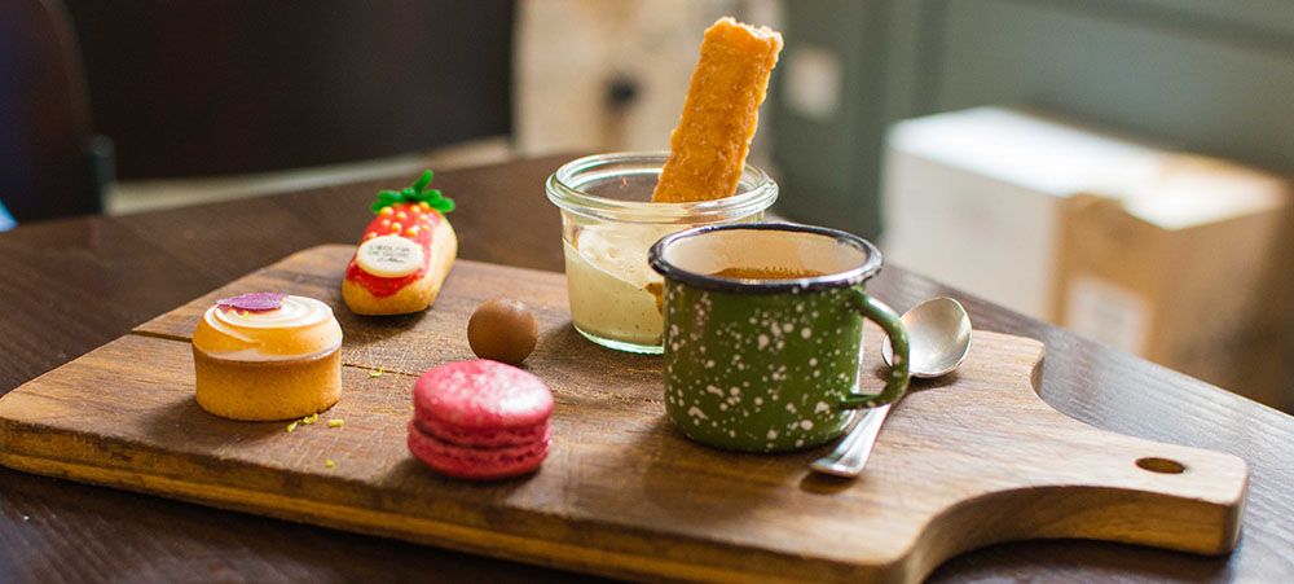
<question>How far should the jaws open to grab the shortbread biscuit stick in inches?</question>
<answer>Close to 1.0 inches.</answer>
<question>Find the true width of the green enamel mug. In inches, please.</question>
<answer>I'd estimate 3.1 inches.</answer>
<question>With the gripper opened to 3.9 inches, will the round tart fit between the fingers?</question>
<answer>Yes.</answer>
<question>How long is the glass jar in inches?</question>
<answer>Roughly 3.3 inches at its longest.</answer>
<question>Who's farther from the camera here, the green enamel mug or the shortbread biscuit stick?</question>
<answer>My answer is the shortbread biscuit stick.</answer>
